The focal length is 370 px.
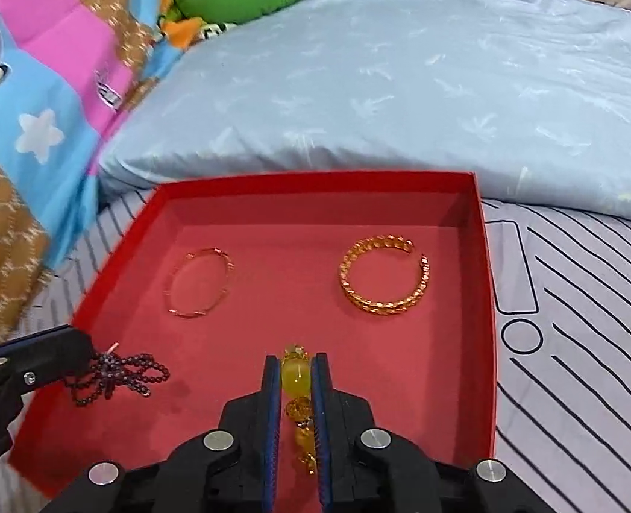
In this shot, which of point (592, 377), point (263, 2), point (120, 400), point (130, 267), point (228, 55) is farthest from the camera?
point (263, 2)

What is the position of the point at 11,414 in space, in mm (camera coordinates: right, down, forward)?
(-94, 48, 79)

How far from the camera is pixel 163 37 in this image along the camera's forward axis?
56.1 cm

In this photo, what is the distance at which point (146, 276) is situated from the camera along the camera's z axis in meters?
0.27

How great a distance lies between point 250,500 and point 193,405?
0.521ft

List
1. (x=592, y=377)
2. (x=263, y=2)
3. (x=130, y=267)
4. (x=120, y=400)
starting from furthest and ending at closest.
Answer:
(x=263, y=2)
(x=130, y=267)
(x=120, y=400)
(x=592, y=377)

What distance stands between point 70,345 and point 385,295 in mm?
175

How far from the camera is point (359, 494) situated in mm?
60

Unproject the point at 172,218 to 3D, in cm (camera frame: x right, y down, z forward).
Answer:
(-12.1, -3.3, 30.0)

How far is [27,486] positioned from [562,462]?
0.34 metres

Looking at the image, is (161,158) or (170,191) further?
(161,158)

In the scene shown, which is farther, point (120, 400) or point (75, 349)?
point (120, 400)

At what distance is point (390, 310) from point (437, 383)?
0.05 meters

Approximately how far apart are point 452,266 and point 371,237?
0.191 feet

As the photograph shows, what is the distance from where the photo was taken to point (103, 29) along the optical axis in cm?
38.7

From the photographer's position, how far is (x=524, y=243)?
0.23m

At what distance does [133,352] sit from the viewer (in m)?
0.23

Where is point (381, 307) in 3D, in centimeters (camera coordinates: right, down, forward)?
(3.9, 3.0, 21.5)

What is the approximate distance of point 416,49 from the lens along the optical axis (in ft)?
1.36

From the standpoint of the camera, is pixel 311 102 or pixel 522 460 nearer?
pixel 522 460

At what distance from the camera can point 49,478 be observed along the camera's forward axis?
156 millimetres

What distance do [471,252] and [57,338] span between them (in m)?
0.22

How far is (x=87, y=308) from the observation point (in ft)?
0.70
